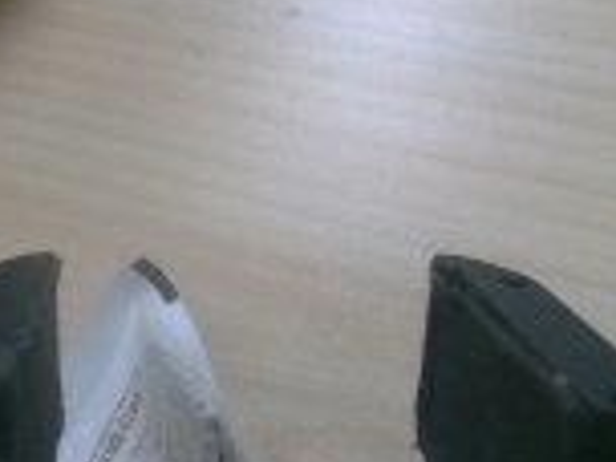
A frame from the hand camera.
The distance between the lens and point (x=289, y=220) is 17.7 centimetres.
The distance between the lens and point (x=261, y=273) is 16.8 centimetres.
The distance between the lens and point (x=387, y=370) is 15.6 centimetres.
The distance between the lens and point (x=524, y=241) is 17.9 centimetres.
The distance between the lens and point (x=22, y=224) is 17.0 centimetres.
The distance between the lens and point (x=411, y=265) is 17.2 centimetres.
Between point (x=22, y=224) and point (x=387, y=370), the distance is 7.6 centimetres.
